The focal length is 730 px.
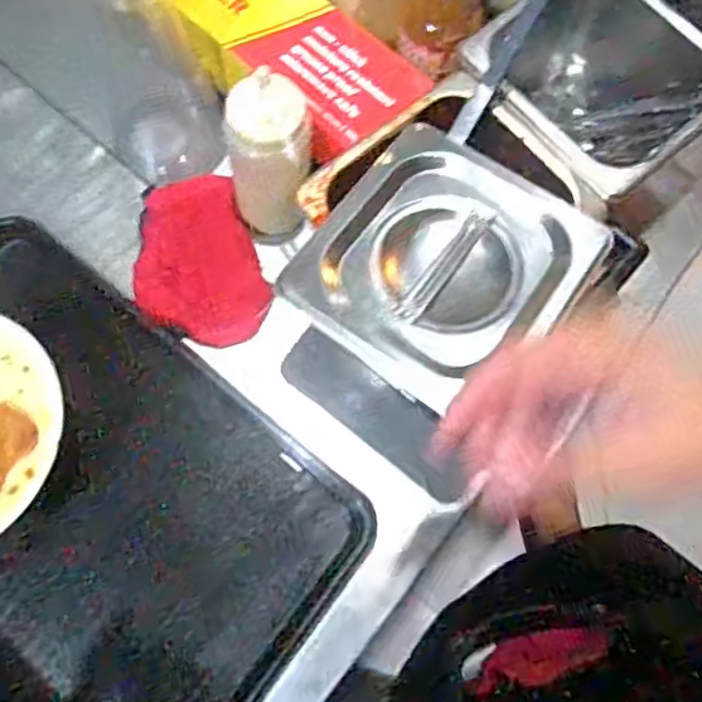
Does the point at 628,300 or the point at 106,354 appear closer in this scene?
the point at 106,354

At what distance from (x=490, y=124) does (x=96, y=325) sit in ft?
1.139

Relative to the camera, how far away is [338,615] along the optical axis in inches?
22.88

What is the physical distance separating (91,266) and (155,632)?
302mm

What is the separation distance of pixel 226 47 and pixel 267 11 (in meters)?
0.050

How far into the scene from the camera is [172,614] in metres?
0.560

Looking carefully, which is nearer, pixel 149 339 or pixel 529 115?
pixel 529 115

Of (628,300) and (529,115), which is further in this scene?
(628,300)

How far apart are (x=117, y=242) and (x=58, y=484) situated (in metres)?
0.225

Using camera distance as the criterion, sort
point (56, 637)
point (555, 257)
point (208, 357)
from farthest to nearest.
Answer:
point (208, 357) → point (56, 637) → point (555, 257)

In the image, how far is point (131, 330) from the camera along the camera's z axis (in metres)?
0.590

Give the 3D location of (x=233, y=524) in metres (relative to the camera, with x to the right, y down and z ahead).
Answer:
(-0.091, 0.132, 0.583)

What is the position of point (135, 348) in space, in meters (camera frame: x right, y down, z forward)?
(-0.172, -0.004, 0.581)

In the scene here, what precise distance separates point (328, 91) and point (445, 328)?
230mm

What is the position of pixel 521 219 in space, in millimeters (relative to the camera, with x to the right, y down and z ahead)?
(118, -92, 504)

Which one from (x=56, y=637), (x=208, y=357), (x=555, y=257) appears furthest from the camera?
(x=208, y=357)

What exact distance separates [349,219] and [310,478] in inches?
8.44

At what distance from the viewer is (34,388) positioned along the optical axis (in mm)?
544

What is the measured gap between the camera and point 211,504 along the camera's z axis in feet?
1.905

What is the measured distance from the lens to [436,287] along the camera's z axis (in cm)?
49.1

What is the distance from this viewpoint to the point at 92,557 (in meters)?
0.552

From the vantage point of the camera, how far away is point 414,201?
0.507 m

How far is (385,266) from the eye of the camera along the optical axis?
489 mm
